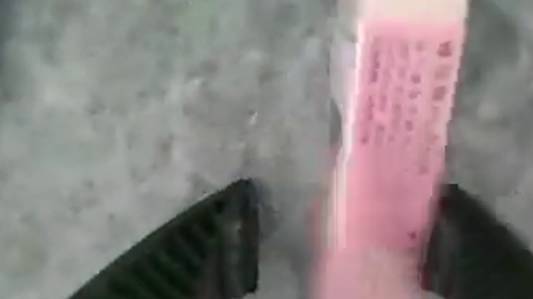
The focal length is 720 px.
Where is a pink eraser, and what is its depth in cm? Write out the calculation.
Location: (388, 143)
Edge pixels: (339, 141), (444, 155)
Span in the image = sqrt((444 - 339)**2 + (155 - 141)**2) = 106 px
Real span ~ 1.7 cm
Depth = focal length * real span / span in the image = 720 * 1.7 / 106 = 11.5 cm
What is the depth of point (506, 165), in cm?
13.1
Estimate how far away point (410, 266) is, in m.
0.124
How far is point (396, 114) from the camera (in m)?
0.111
